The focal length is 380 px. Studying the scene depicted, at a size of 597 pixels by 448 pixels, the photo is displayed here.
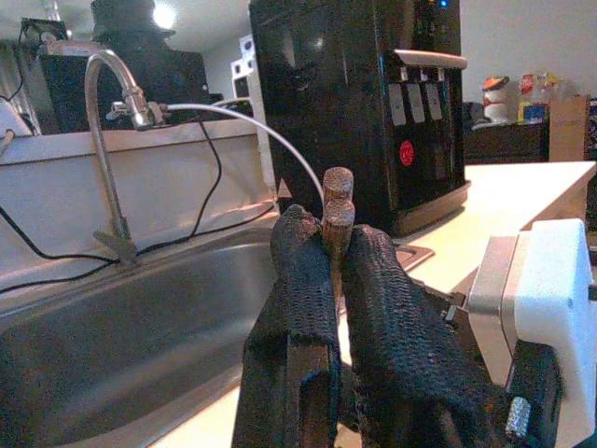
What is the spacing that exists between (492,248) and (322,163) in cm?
56.8

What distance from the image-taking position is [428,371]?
0.057m

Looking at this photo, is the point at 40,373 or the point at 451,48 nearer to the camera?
the point at 40,373

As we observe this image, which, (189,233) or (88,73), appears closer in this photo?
(88,73)

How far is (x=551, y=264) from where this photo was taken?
114mm

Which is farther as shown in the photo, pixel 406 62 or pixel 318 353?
pixel 406 62

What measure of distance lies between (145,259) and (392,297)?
689mm

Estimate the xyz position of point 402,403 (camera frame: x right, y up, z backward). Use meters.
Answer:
(0.015, -0.026, -0.055)

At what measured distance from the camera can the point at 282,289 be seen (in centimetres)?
7.4

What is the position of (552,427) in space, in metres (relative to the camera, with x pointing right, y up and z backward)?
(0.065, -0.052, -0.098)

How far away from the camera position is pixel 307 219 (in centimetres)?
10.2

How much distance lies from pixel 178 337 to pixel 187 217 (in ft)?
0.800

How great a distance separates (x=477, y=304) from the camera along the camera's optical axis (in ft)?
0.396

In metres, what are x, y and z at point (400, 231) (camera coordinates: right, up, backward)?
(0.162, -0.009, -0.624)

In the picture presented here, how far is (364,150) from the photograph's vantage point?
622 mm

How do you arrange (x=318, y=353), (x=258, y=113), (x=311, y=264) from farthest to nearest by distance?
(x=258, y=113) → (x=311, y=264) → (x=318, y=353)

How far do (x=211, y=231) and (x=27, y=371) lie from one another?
40.3 centimetres

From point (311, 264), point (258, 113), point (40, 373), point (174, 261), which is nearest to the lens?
point (311, 264)

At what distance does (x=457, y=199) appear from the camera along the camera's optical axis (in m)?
0.729

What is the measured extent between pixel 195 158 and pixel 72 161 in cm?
23.1

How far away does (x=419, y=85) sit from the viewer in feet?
2.119

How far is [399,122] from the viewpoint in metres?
0.621

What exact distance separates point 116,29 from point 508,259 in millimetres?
883
